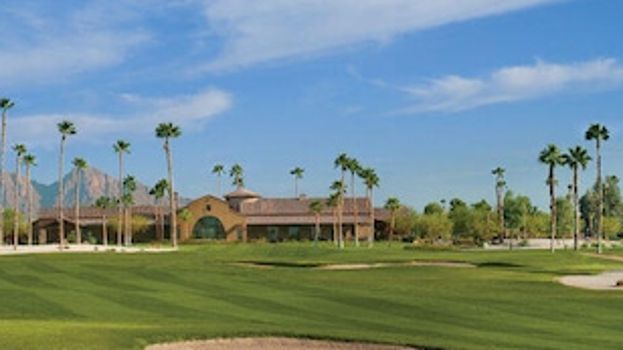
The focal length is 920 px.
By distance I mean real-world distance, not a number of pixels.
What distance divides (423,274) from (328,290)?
16492 mm

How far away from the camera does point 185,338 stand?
25.9m

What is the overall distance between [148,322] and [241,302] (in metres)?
10.4

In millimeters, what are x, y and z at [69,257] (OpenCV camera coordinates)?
(-20873, 7183, 77696)

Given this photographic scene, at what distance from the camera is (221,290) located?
161 ft

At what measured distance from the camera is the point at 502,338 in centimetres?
2912

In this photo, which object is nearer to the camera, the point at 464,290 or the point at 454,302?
the point at 454,302

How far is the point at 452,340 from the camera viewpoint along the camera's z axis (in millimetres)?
27478

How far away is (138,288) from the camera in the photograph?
4992cm

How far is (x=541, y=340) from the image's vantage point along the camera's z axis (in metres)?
28.6

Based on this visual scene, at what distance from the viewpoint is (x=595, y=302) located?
4357cm

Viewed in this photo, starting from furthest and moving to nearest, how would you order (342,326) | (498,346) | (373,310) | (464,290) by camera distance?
(464,290), (373,310), (342,326), (498,346)

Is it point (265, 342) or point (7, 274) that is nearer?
point (265, 342)

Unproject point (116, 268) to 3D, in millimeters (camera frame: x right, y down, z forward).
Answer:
(-14006, 6692, 64807)

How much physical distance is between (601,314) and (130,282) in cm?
2736

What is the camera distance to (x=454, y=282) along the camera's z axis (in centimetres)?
5740

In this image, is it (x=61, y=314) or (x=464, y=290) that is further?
(x=464, y=290)

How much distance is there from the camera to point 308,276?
204 feet

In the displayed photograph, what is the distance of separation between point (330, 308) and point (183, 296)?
907 centimetres

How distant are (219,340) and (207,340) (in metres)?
0.39

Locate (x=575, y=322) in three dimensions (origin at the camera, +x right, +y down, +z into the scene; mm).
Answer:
(9711, 5477, 34877)

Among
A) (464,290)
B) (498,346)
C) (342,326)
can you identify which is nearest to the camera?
(498,346)

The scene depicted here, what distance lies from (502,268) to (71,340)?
55.2 metres
